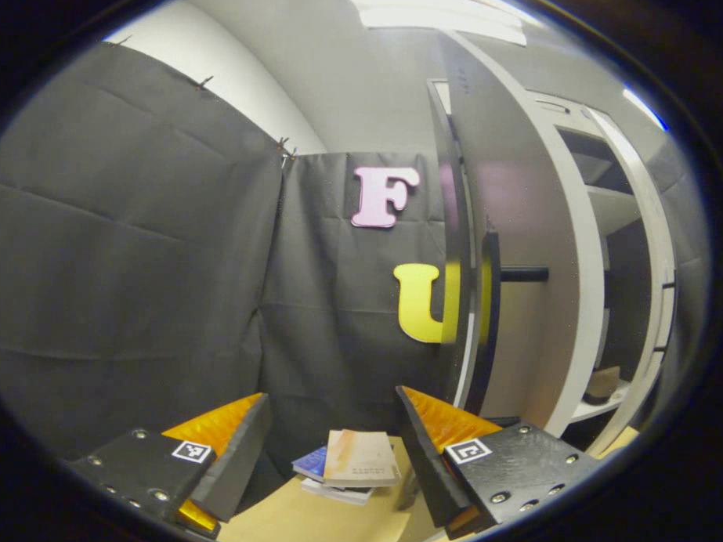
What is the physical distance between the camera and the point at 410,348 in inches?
35.83

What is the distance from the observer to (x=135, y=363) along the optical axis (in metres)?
0.43

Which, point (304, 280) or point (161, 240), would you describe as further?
point (304, 280)

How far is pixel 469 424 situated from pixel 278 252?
3.355 feet

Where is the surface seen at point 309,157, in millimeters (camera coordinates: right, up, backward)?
(-256, 678, -1163)

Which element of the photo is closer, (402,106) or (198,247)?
(198,247)

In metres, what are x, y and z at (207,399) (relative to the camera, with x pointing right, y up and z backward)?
(-0.507, -0.509, -0.633)

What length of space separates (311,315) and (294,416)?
1.652ft

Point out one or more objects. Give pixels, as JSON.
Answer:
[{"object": "shoe cabinet", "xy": [616, 244]}, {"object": "wooden floor", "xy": [304, 522]}]

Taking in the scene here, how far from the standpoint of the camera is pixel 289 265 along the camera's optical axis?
1.00m

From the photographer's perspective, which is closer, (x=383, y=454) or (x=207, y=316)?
(x=383, y=454)

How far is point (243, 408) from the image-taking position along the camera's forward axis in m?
0.11

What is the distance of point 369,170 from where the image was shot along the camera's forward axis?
3.717 feet

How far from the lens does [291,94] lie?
1.87 metres

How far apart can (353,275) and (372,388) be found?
51.6cm

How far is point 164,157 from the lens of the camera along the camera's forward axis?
1.708 feet

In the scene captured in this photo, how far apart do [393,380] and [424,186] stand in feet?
3.17

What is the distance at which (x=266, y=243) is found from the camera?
1.00 metres
